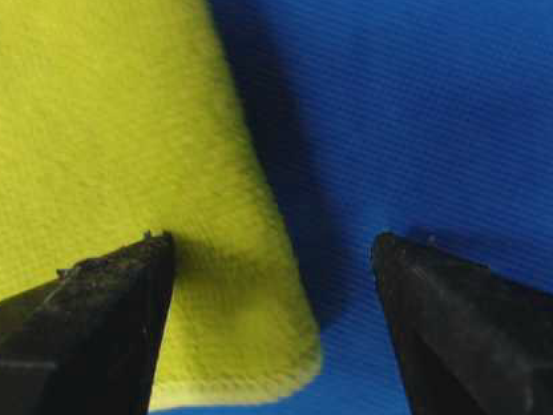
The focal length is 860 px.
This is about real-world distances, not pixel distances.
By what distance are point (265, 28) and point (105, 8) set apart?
0.102ft

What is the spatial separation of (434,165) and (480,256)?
2.0cm

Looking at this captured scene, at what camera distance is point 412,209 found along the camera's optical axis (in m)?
0.171

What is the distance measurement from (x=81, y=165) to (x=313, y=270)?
50 millimetres

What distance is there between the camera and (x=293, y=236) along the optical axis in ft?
0.572

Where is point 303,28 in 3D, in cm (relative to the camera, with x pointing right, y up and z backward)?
(0.5, 3.5, -16.9)

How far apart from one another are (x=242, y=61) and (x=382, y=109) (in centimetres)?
2.9

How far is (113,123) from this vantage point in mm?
162

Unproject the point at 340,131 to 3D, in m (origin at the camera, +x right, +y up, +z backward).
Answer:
(0.013, 0.015, -0.171)

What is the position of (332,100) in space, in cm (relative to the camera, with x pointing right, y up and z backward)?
(1.1, 2.1, -17.0)

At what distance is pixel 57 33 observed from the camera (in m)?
0.164

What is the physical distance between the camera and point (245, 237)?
16.5cm

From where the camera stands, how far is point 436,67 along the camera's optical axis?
0.167 m

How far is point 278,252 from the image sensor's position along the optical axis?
163mm

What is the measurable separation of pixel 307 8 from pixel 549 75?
0.157 ft

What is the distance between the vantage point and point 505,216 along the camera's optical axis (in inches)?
6.71

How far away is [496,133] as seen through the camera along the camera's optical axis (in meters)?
0.168
